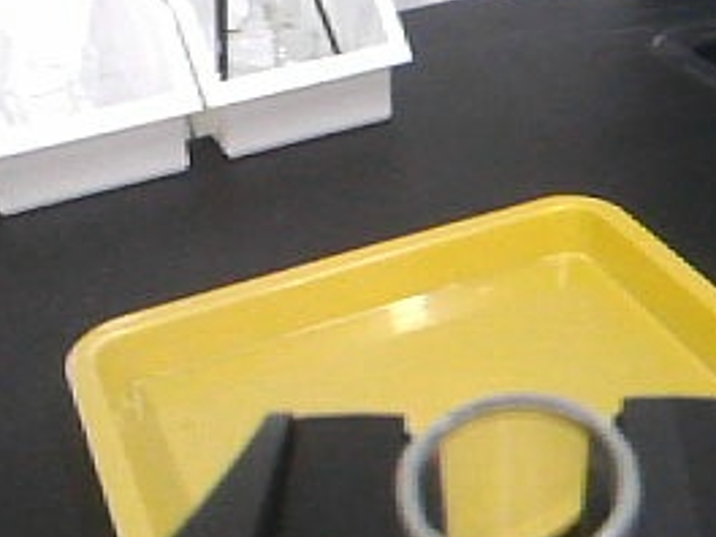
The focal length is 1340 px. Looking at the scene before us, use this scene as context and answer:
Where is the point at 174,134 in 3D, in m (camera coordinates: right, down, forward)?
(-0.127, -0.094, 0.947)

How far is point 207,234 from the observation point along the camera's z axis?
0.888 meters

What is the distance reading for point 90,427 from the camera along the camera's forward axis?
67.3 centimetres

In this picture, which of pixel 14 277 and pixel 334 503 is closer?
pixel 334 503

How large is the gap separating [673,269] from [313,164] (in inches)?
12.43

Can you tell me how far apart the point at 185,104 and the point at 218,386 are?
25.7cm

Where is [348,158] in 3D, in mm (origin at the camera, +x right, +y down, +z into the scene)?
(-7, -78, 958)

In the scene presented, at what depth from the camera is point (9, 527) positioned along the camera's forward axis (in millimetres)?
665

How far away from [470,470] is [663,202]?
77.9cm

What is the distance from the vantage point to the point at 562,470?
110 mm

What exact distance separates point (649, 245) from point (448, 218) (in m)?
0.159

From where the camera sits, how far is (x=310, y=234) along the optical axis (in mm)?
874

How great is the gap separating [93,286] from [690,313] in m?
0.363

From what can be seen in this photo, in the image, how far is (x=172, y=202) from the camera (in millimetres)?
931

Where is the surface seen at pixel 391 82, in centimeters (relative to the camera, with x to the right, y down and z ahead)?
(2.6, -14.9, 106.8)

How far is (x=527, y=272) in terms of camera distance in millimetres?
805

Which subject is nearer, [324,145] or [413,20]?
[324,145]

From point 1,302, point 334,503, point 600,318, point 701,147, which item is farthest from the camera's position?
point 701,147

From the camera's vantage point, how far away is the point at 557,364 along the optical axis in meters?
0.727

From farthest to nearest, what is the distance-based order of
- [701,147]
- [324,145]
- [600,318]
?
[324,145], [701,147], [600,318]

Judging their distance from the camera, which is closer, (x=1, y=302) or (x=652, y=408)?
(x=652, y=408)

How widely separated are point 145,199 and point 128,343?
0.217 meters

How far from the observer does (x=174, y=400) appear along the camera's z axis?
736 mm
